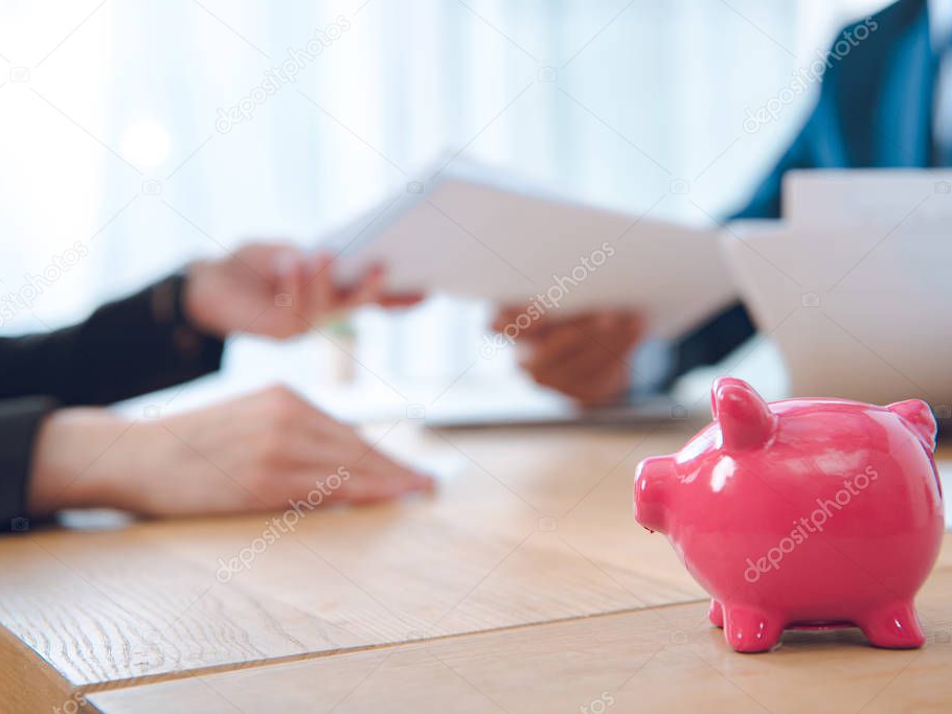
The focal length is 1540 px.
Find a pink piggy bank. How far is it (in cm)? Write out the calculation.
Pixel: (801, 514)
Edge pixels: (637, 484), (938, 537)
Apparent size = sqrt((938 - 637)**2 + (537 - 484)**2) = 306 px
Physical size ~ 10.5 cm
Distance = focal length * physical size / apparent size = 1540 * 10.5 / 306 = 52.8 cm
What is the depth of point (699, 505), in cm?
53.4
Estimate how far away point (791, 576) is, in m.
0.525
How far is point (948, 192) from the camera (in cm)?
75.6
